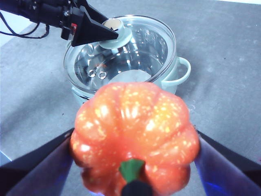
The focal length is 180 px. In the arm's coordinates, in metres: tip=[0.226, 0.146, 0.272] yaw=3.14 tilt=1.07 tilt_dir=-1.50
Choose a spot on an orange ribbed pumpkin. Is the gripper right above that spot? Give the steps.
Orange ribbed pumpkin: at (134, 135)
Going straight down, the gripper lands at: (133, 133)
Offset right in the picture ≈ 0.005 m
Offset up in the picture ≈ -0.023 m
Picture right, in the arm's axes = (cos(yaw), sin(yaw)) = (cos(3.14), sin(3.14)) = (-1.000, 0.002)
Picture up, in the arm's axes = (-sin(yaw), cos(yaw)) = (-0.002, -1.000)
Move = offset right × picture right + offset up × picture up = 0.005 × (-1.000, 0.002) + (-0.023) × (-0.002, -1.000) = (-0.005, 0.023) m
New position = tip + move = (0.226, 0.146) + (-0.005, 0.023) = (0.221, 0.169) m
Length of the move = √((-0.005)² + 0.023²) = 0.024 m
Lined up (within 0.02 m)? 0.024 ≥ 0.02, so no
